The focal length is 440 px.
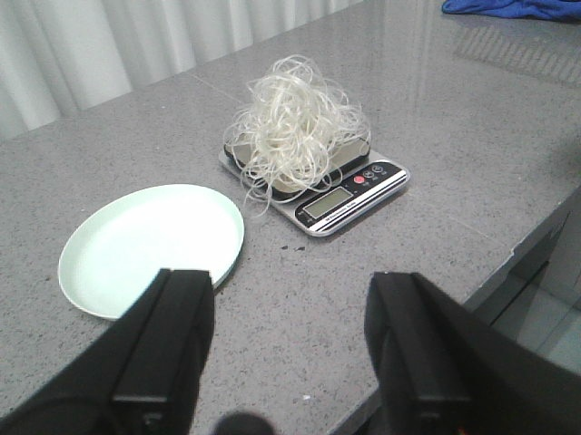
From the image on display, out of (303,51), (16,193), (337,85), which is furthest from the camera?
(303,51)

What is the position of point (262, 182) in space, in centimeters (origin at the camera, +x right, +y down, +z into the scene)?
(-3.2, -1.7, 49.5)

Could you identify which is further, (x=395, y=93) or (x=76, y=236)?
(x=395, y=93)

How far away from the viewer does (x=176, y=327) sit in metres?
0.089

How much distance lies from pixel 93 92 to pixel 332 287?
562 millimetres

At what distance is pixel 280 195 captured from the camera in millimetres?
474

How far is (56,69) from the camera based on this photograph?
28.27 inches

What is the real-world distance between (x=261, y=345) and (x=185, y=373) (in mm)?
301

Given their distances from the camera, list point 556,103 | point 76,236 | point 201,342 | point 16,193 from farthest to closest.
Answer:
point 556,103, point 16,193, point 76,236, point 201,342

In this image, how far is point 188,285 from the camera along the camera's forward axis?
104mm

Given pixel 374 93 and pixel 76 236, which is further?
pixel 374 93

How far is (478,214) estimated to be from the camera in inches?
18.44

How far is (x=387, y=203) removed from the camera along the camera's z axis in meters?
0.495

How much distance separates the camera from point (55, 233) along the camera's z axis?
505 mm

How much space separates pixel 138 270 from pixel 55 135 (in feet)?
1.166

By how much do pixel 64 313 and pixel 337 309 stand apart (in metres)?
0.253

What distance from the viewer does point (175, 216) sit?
49.7cm

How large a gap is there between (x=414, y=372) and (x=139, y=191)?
18.76 inches

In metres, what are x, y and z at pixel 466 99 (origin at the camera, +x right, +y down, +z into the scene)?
(0.255, -0.143, 0.654)

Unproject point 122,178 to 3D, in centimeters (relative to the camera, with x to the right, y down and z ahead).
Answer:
(-21.8, -2.4, 57.5)

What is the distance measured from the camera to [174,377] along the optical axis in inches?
3.06

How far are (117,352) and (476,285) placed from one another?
14.90 inches
